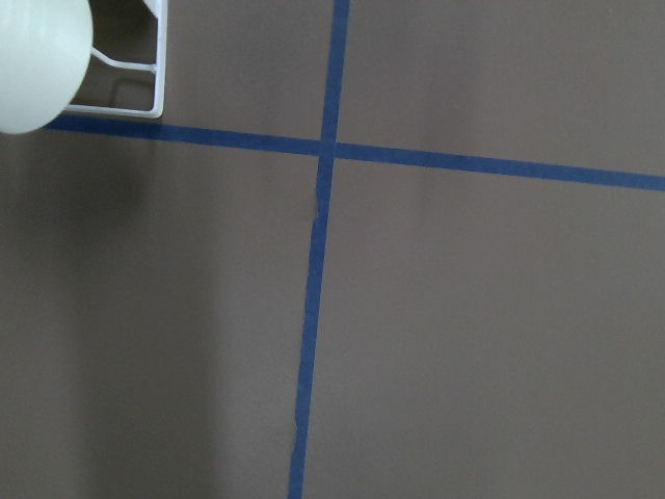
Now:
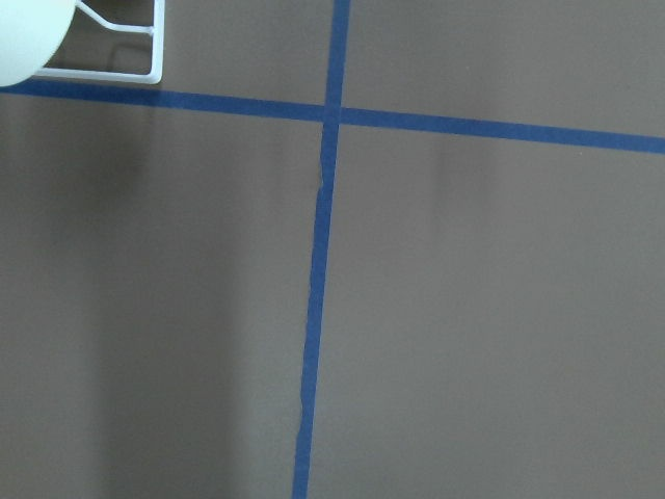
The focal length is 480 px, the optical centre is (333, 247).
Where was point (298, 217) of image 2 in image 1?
[294, 247]
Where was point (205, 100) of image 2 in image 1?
[204, 134]
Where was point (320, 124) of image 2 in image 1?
[316, 158]
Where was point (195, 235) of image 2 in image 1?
[194, 264]
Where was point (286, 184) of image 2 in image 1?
[283, 215]
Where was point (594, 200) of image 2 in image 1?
[573, 231]
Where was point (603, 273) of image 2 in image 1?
[581, 300]
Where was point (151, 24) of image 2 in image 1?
[153, 62]
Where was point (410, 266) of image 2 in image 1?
[401, 294]
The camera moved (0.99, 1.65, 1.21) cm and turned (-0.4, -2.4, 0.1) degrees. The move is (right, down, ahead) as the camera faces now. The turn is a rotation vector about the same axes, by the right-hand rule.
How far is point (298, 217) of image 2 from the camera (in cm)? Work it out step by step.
Match in image 1: (294, 247)
Lens distortion: small
Corrected for the turn = (294, 247) rotated by (0.4, 2.4, -0.1) degrees = (314, 244)
Shift in y = 244 − 217 = 27 px
Pixels from centre = 244 − 247 = -3 px
Depth = (focal length × move down − pixels from centre × move ahead) / shift = (480 × 1.65 − (-3) × 1.21) / 27 = (792 − (-3.63)) / 27 = 795.63 / 27 = 29.5 cm
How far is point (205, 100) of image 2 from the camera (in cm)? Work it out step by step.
Match in image 1: (204, 134)
Lens distortion: small
Corrected for the turn = (204, 134) rotated by (0.4, 2.4, -0.1) degrees = (225, 132)
Shift in y = 132 − 100 = 32 px
Pixels from centre = 132 − 247 = -115 px
Depth = (focal length × move down − pixels from centre × move ahead) / shift = (480 × 1.65 − (-115) × 1.21) / 32 = (792 − (-139.15)) / 32 = 931.15 / 32 = 29.1 cm
